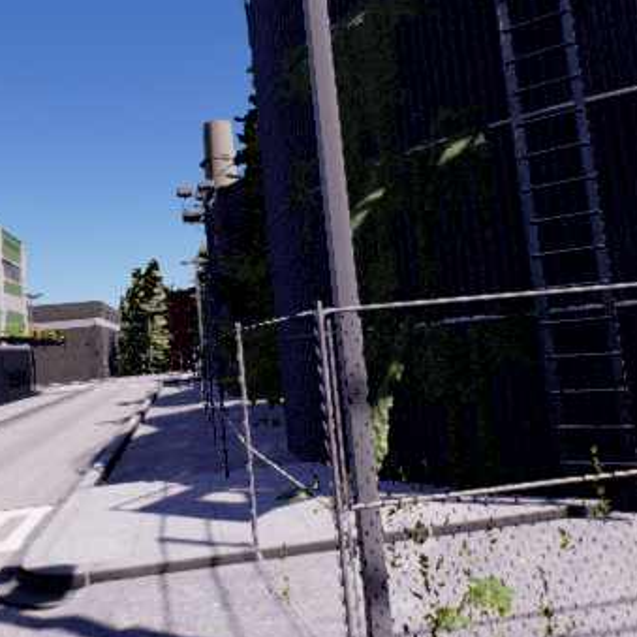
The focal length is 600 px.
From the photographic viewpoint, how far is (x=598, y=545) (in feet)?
26.4

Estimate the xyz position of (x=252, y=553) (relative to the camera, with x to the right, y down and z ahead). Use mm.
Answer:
(-920, 3106, 8155)

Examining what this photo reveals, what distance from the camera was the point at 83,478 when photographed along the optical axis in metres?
14.8

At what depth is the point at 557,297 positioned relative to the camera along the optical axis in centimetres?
963

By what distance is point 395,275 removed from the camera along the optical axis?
11.1 metres

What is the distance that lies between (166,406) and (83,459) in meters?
17.1

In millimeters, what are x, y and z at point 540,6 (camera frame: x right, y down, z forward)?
(3444, -4945, 9614)

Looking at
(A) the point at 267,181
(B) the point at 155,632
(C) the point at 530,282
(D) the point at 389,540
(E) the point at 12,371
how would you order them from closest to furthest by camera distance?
(B) the point at 155,632
(D) the point at 389,540
(C) the point at 530,282
(A) the point at 267,181
(E) the point at 12,371

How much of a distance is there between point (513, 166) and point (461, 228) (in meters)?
1.27

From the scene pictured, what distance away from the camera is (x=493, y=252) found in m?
10.1

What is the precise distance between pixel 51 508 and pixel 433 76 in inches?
443

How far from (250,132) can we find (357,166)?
14.5m

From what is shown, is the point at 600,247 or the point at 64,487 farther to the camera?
the point at 64,487

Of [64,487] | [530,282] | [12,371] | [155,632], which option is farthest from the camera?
[12,371]

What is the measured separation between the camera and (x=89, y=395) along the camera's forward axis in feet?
166

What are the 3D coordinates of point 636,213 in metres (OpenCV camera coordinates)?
(4.55, -1.57, 9.18)

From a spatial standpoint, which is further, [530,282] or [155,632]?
[530,282]

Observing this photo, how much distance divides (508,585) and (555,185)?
220 inches

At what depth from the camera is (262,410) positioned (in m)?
26.6

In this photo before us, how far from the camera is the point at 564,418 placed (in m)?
9.64

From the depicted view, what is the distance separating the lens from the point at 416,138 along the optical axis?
10844 millimetres

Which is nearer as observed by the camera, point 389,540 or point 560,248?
point 389,540

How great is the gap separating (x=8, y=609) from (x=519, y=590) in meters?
6.02
